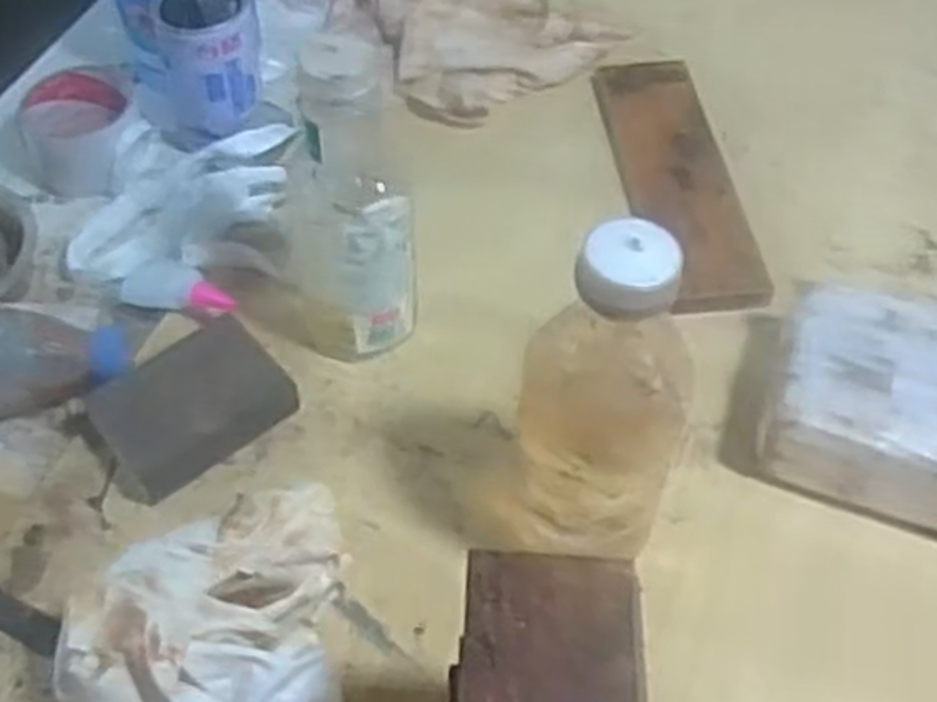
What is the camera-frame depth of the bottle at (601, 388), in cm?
52.0
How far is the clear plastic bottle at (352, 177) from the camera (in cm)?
62.5
